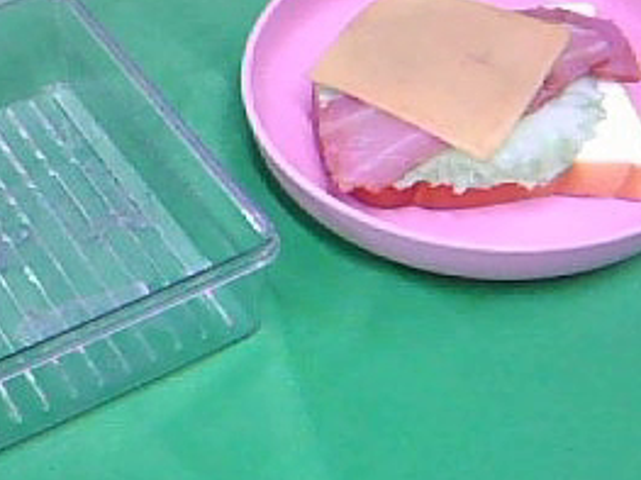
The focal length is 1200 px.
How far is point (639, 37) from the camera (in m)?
0.542
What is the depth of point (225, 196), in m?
0.442
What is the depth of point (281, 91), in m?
0.524
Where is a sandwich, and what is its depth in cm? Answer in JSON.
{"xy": [452, 98], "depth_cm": 49.1}
